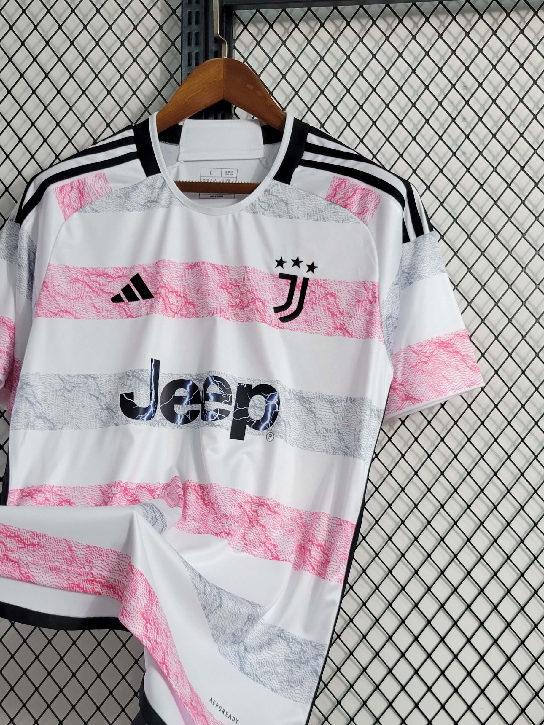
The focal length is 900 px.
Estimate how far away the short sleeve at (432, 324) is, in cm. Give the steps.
Endpoints: (402, 244), (453, 395)
Real size ≈ 18.7 cm
Size in the image = √((453 - 402)² + (395 - 244)²) = 159 px
Distance from the camera = focal length · real size / size in the image = 900 · 18.7 / 159 = 105.8 cm
